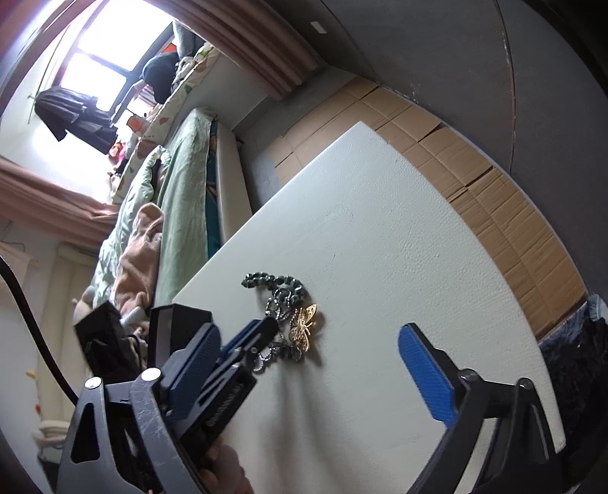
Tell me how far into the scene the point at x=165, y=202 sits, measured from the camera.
64.9 cm
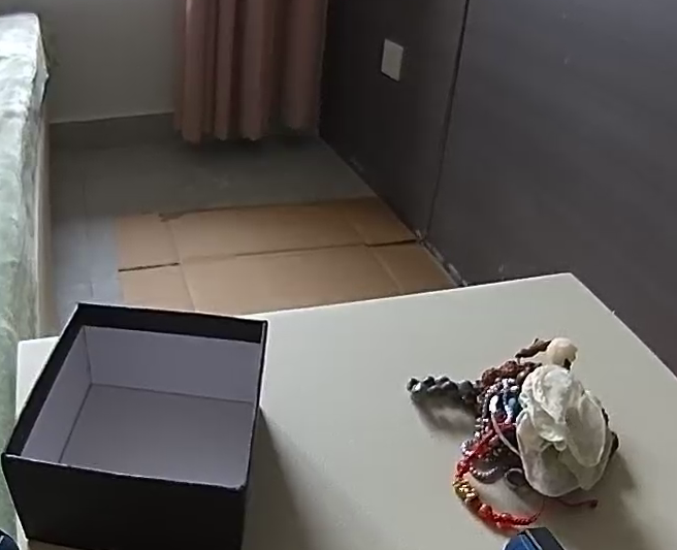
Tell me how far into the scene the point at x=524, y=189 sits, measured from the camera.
110.4 cm
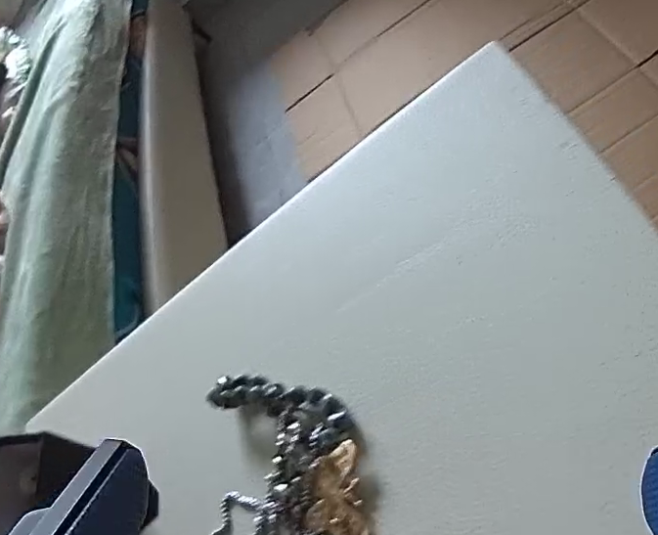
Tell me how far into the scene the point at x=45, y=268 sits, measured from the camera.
58.2 cm
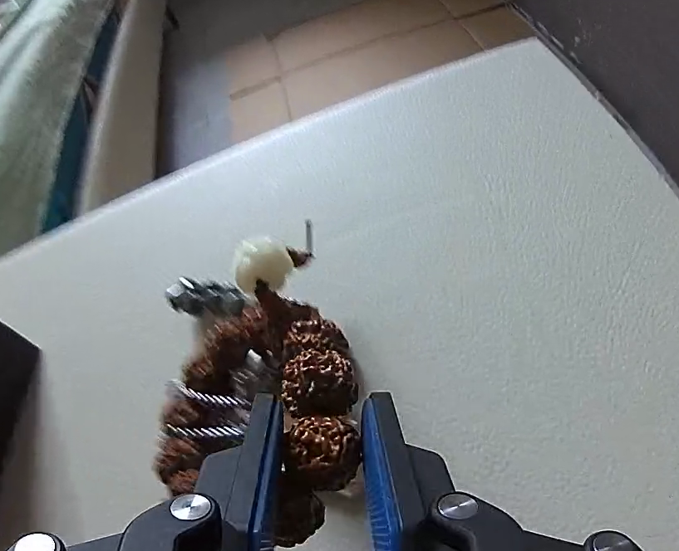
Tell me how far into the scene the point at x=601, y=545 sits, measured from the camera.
6.3 cm
